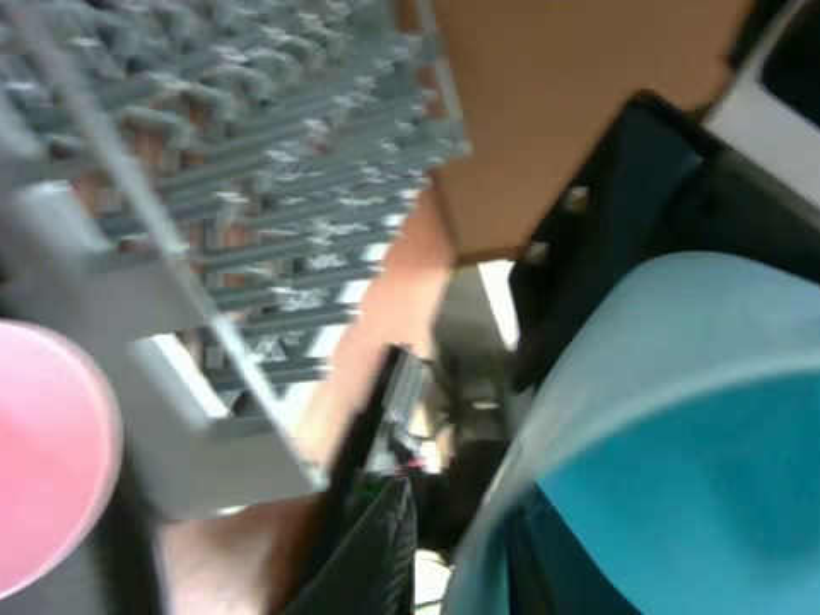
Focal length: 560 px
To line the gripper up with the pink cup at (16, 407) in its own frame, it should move 14.6 centimetres left and 3.6 centimetres down.
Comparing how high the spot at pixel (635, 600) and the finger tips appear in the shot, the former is lower.
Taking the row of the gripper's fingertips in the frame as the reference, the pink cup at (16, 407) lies above it.
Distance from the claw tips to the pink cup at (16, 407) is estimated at 16.9 centimetres.
